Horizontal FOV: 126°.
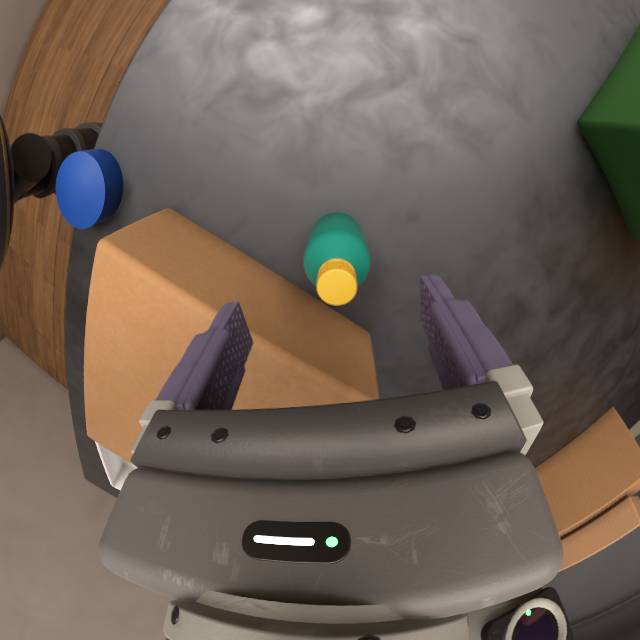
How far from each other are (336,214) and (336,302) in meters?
0.121

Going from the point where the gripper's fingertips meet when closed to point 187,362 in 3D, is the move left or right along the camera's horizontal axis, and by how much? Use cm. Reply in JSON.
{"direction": "left", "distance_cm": 6.0}

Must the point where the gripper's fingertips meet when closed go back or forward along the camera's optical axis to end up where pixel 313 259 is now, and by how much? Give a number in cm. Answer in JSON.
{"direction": "forward", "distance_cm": 7.1}

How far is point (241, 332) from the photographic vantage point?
151mm

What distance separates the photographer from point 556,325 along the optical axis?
35.0cm

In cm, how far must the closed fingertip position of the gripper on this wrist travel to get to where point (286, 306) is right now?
14.3

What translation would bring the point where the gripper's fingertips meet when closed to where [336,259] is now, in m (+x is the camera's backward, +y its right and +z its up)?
(-0.053, 0.006, 0.039)

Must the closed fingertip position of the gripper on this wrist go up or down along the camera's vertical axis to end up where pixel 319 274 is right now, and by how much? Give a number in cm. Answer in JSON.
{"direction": "up", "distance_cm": 2.7}

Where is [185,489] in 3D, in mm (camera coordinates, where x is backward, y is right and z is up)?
(-50, -29, -36)

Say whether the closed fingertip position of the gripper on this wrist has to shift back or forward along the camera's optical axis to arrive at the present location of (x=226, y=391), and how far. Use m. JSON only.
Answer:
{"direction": "back", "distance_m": 0.031}

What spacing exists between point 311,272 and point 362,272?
0.041 m

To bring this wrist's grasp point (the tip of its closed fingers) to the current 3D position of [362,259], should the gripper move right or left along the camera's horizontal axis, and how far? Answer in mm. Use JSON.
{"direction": "right", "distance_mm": 28}

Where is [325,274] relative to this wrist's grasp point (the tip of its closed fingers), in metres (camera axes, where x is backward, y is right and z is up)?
(-0.039, -0.002, 0.026)

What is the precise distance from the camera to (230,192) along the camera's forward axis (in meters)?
0.286

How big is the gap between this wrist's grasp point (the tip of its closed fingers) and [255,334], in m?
0.098

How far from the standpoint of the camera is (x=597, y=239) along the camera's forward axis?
270 millimetres

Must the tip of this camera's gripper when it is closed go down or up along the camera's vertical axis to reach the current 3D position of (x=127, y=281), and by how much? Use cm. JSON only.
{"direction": "up", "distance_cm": 2.7}

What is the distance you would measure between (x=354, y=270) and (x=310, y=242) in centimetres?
4.7

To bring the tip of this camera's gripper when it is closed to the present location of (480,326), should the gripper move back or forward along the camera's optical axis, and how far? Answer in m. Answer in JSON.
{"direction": "back", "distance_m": 0.058}

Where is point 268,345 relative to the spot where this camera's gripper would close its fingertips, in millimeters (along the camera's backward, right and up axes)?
(-80, -48, -25)
